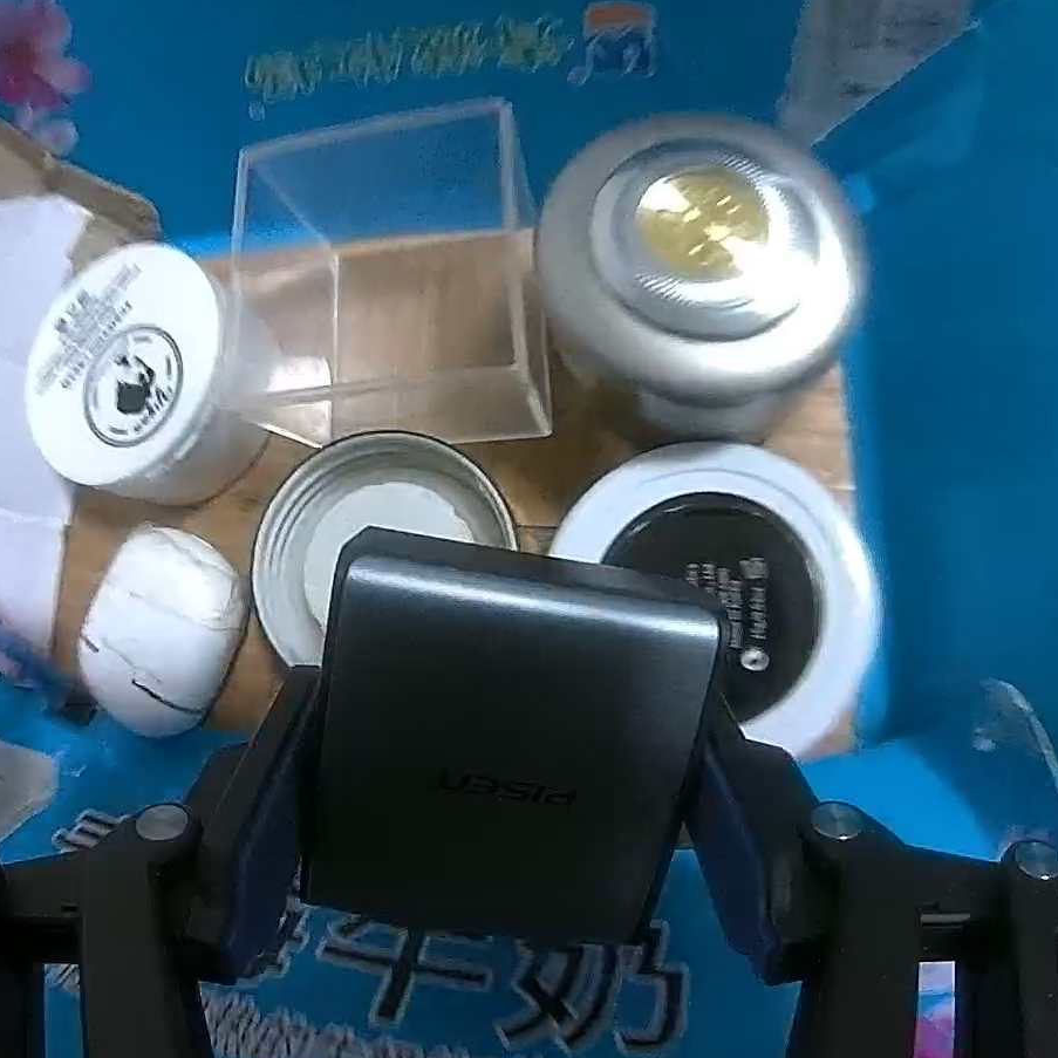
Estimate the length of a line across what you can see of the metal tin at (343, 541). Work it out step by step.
Real size ≈ 6.2 cm
Endpoints: (252, 595), (475, 465)
Size in pixels = √((475 - 252)² + (595 - 465)²) = 258 px
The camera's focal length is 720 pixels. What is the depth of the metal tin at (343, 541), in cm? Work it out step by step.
Depth = focal length × real size / size in pixels = 720 × 6.2 / 258 = 17.3 cm
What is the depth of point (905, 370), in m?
0.159
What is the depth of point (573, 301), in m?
0.135
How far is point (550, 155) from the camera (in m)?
0.178
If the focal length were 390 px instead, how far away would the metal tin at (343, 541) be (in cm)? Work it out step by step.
Depth = focal length × real size / size in pixels = 390 × 6.2 / 258 = 9.4 cm
